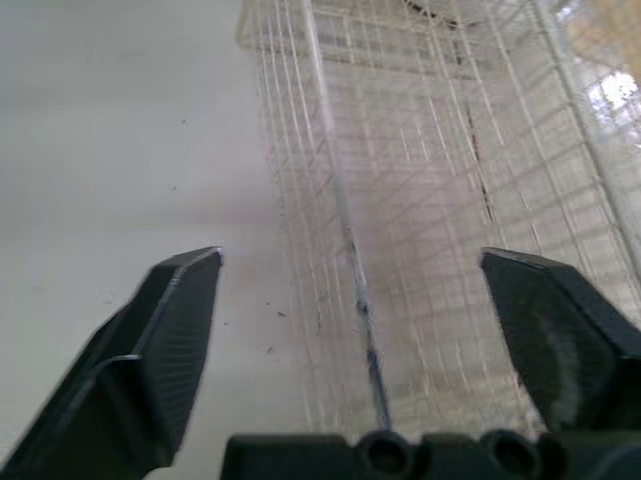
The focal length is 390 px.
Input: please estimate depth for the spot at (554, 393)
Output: Roughly 7.2 centimeters
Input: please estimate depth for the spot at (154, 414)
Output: Roughly 6.4 centimeters
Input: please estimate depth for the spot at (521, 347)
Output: Roughly 8.2 centimeters
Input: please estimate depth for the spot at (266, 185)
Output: Roughly 18.9 centimeters
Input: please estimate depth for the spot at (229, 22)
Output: Roughly 21.4 centimeters
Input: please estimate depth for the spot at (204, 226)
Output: Roughly 17.3 centimeters
